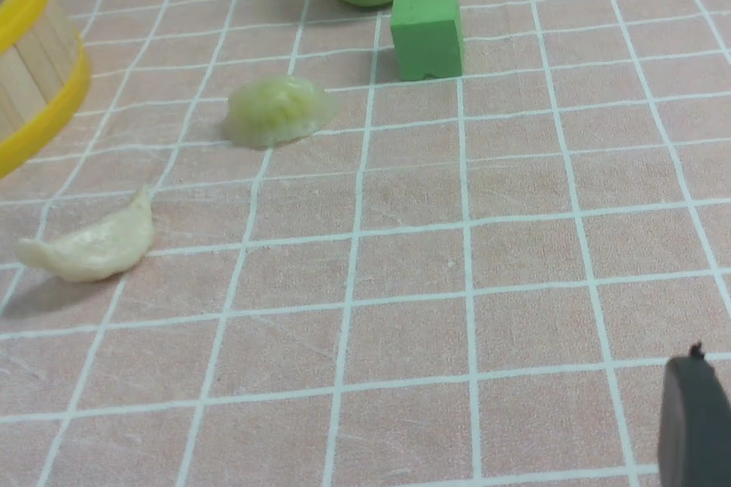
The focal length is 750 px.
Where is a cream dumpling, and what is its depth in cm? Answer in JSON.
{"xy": [93, 245], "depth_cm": 30.7}
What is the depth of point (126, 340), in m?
0.29
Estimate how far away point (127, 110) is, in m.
0.41
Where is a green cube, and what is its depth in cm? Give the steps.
Pixel: (427, 33)
Edges: (393, 38), (459, 32)
Apparent span = √((459 - 393)² + (38 - 32)²) = 66 px
Actual span ≈ 3.5 cm
Depth = focal length · actual span / apparent span = 750 · 3.5 / 66 = 39.8 cm
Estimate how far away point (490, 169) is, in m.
0.35
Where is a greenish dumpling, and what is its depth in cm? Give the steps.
Pixel: (279, 111)
Edges: (222, 125), (328, 95)
Apparent span = √((328 - 222)² + (125 - 95)²) = 110 px
Actual span ≈ 5.7 cm
Depth = focal length · actual span / apparent span = 750 · 5.7 / 110 = 38.9 cm
